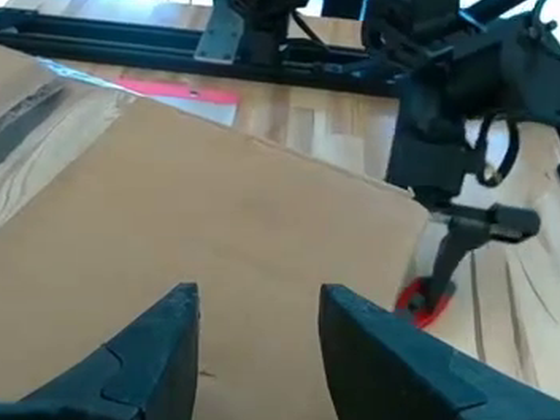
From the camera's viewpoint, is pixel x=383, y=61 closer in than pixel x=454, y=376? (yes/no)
no
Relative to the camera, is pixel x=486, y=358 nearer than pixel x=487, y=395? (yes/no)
no
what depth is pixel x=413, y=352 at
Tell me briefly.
0.076 m from the camera.
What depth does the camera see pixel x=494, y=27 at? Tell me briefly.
Looks like 0.402 m.
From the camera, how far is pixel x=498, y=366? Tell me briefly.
Depth: 0.443 m.
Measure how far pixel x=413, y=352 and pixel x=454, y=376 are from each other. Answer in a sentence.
That's roughly 0.007 m.
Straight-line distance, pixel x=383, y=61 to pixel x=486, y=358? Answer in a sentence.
They're about 0.270 m apart.
